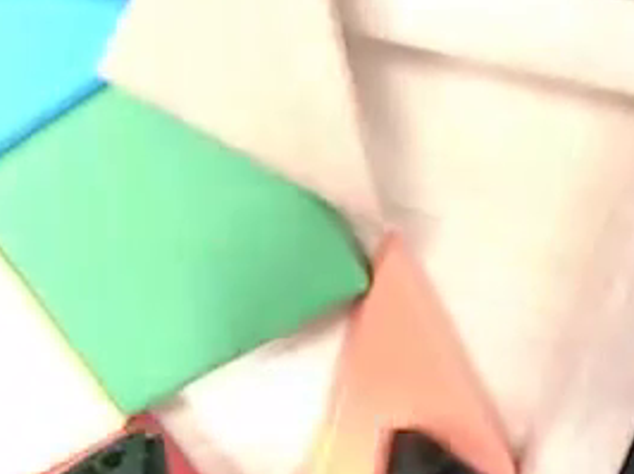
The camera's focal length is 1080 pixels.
As far as I can tell, the point at (x=244, y=275) is 13.3cm from the camera.
From the viewpoint of this photo, the point at (x=227, y=358) is 13.7cm away.
The z-distance from the camera to the point at (x=72, y=201) is 13.1cm.
The camera sees the point at (x=86, y=244) at a depth of 13.2cm.
Measured point to point, the point at (x=230, y=356) and the point at (x=86, y=244) are 2.3cm apart.
The camera's distance to the point at (x=230, y=356) comes out to 13.7cm.
